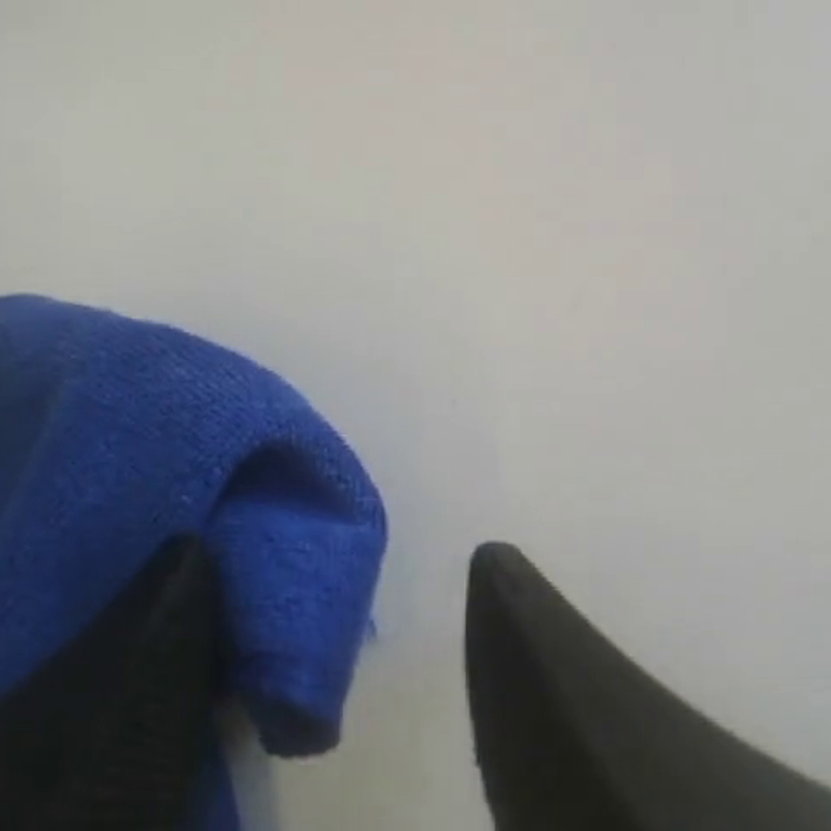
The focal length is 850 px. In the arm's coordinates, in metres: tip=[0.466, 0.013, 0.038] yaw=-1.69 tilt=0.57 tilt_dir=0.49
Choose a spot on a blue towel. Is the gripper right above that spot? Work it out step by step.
Blue towel: at (56, 437)
Spot straight below the gripper: (333, 604)
Offset right in the picture ≈ -0.034 m
Offset up in the picture ≈ 0.023 m
Picture right, in the arm's axes = (cos(yaw), sin(yaw)) = (cos(-1.69), sin(-1.69)) = (-0.119, -0.993)
Picture up, in the arm's axes = (-sin(yaw), cos(yaw)) = (0.993, -0.119)
Move = offset right × picture right + offset up × picture up = -0.034 × (-0.119, -0.993) + 0.023 × (0.993, -0.119) = (0.027, 0.031) m
Goal = tip + move = (0.466, 0.013) + (0.027, 0.031) = (0.493, 0.044) m
Length of the move = √(0.027² + 0.031²) = 0.041 m
Lined up (within 0.02 m)? 0.041 ≥ 0.02, so no
